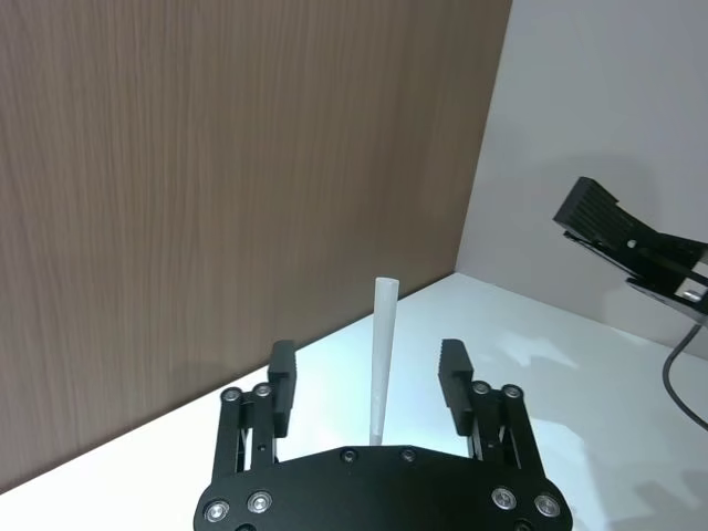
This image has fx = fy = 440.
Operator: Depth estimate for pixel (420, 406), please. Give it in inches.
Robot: I'd say 17.7 inches.
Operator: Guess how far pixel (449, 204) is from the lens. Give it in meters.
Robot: 0.722 meters.
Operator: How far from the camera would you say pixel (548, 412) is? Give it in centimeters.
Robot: Somewhere near 47.0 centimeters.
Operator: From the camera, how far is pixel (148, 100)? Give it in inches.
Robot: Somewhere near 11.4 inches.
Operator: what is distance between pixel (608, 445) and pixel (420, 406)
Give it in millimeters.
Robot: It's about 190 millimeters.
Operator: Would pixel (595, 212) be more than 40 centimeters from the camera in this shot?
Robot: nope
